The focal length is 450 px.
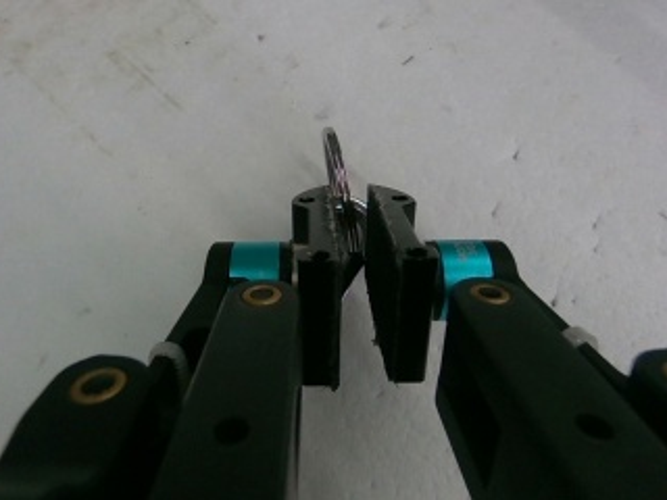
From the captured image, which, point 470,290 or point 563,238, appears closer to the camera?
point 470,290

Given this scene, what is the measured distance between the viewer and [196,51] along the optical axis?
0.428 ft

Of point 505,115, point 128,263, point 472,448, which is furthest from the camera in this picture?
point 505,115

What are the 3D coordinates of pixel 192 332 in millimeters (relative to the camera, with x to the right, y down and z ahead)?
(-23, 14, 74)

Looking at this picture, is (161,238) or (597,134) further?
(597,134)

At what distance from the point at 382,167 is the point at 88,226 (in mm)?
79

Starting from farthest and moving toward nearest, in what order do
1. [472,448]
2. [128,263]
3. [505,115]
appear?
[505,115] → [128,263] → [472,448]

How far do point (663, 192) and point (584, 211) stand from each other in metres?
0.025

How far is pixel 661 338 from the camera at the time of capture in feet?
0.390

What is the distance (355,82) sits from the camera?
13.3 centimetres

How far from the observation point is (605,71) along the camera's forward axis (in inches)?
5.59

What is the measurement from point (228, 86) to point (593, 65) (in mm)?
111

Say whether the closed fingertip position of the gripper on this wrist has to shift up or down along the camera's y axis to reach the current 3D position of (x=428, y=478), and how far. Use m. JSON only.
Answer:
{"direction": "down", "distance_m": 0.045}

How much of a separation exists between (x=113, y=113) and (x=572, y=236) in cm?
13.0

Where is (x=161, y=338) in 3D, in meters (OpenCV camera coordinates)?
(-0.041, 0.021, 0.106)

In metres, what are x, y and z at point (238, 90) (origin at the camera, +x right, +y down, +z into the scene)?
(-0.027, -0.046, 0.128)

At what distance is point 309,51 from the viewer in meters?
0.134

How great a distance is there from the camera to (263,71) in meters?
0.131

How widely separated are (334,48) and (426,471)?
0.117m

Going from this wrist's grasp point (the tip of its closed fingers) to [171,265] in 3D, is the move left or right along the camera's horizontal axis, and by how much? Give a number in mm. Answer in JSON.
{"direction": "left", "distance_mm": 44}

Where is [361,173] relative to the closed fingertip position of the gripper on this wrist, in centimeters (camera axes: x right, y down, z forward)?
(0.4, -2.7, 1.1)

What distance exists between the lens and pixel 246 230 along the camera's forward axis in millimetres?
116

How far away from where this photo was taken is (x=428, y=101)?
133 millimetres

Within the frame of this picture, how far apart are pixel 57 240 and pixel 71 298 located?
1.6 centimetres

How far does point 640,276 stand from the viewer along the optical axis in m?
0.123

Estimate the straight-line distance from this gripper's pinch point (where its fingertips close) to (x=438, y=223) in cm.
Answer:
2.9
